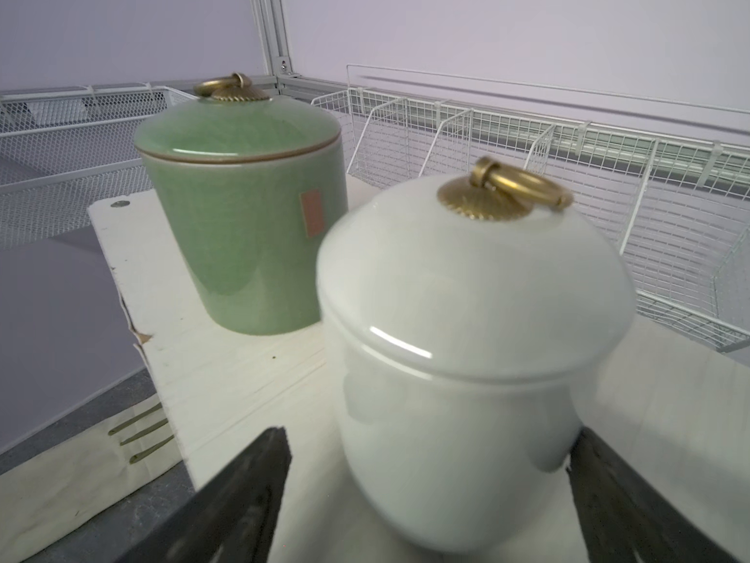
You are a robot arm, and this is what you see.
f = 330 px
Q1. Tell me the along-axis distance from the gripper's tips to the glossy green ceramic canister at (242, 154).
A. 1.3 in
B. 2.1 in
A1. B

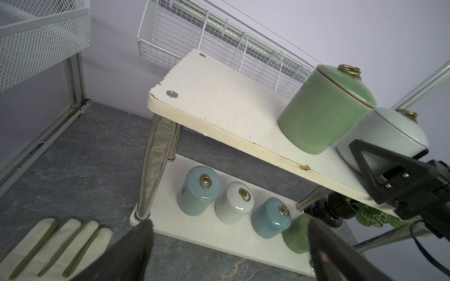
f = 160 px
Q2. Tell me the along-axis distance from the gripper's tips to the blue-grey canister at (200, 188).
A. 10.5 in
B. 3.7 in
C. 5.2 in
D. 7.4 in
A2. D

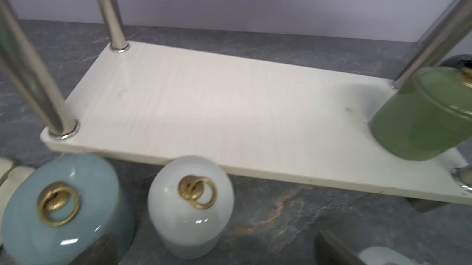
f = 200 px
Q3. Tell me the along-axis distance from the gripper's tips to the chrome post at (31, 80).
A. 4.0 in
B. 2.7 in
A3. A

